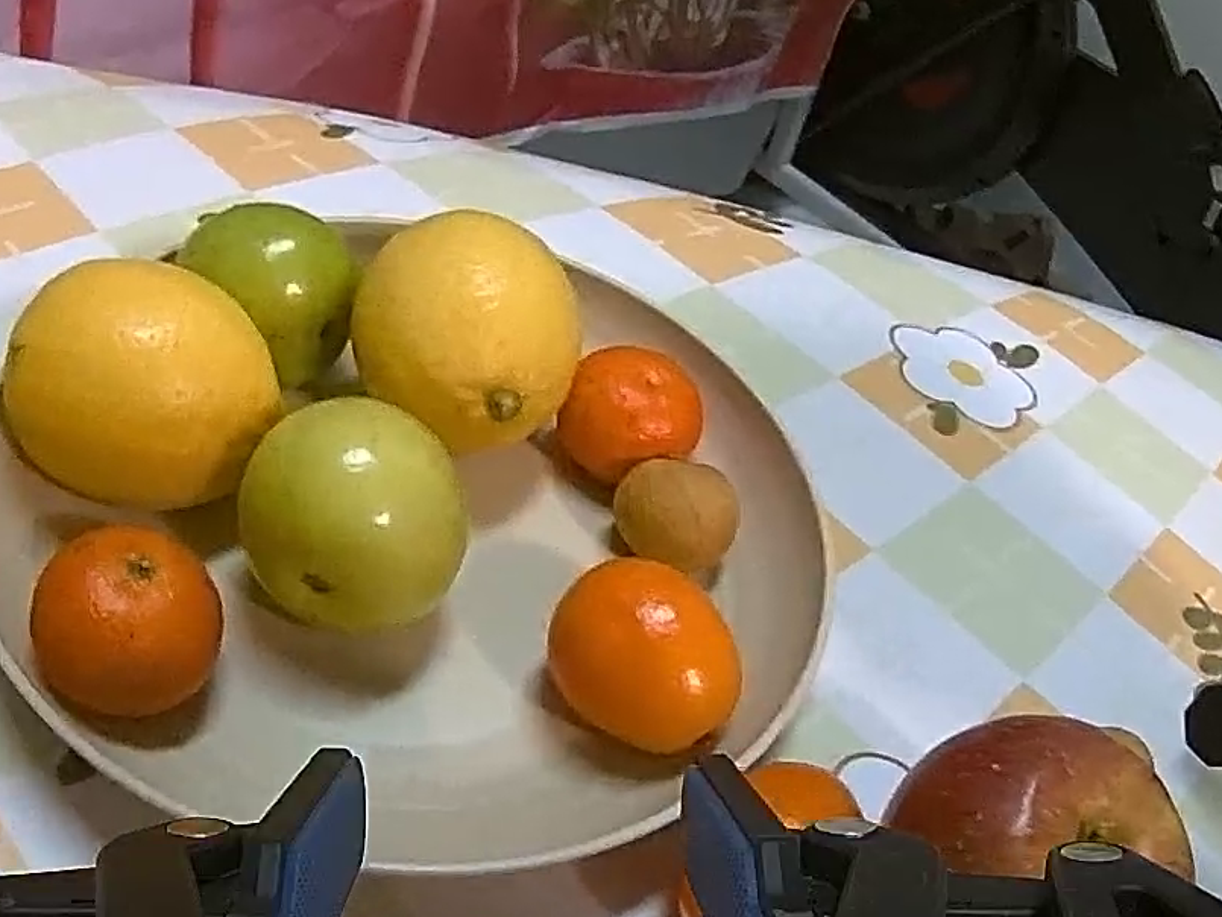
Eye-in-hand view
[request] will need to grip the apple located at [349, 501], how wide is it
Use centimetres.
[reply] 4.6
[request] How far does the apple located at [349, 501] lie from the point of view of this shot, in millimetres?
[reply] 216
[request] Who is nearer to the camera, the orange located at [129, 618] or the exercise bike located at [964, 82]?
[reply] orange
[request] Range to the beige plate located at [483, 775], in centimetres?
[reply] 22.7
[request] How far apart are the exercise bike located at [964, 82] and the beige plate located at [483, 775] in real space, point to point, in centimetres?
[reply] 126.3
